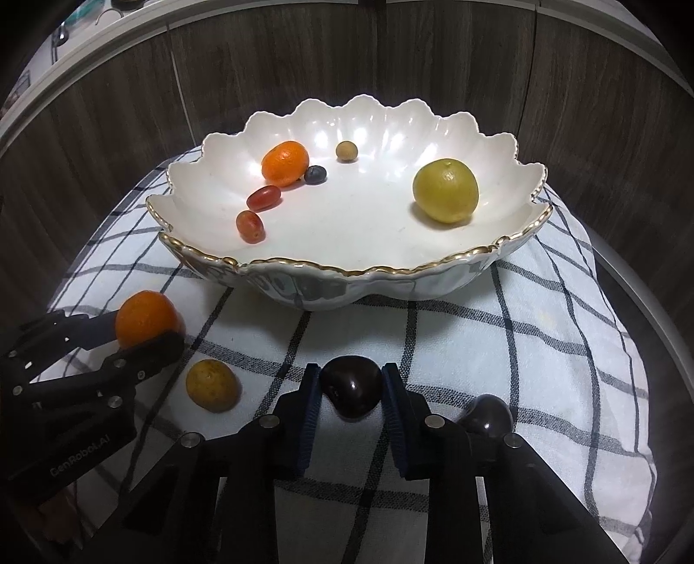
Input: Imagine a barrier running down the right edge of the frame. Which would be nearer to it sideways, the dark cherry at pixel (350, 380) or the small yellow fruit at pixel (213, 386)?
Output: the dark cherry
Input: From the camera, which is not to the right of the other, the small yellow fruit at pixel (213, 386) or the dark cherry at pixel (350, 380)?
Output: the small yellow fruit
